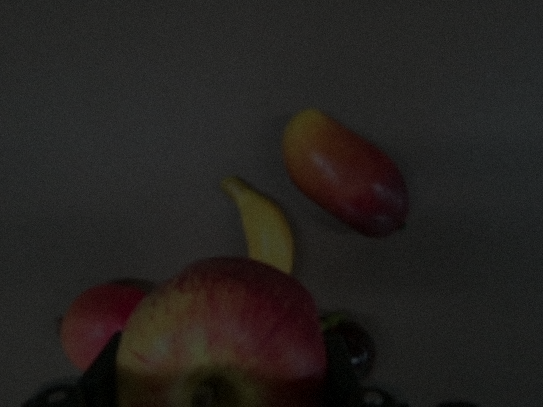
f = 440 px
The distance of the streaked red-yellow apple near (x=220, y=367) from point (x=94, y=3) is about 37 centimeters.
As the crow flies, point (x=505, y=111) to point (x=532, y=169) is 5 centimeters.
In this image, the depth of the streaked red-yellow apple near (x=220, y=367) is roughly 12 centimeters.
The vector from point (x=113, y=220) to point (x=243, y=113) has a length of 15 centimeters.
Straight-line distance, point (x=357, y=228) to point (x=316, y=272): 7 centimeters.
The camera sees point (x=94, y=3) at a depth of 38 centimeters.
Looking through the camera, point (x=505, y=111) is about 38 centimeters away.
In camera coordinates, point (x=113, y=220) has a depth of 40 centimeters.
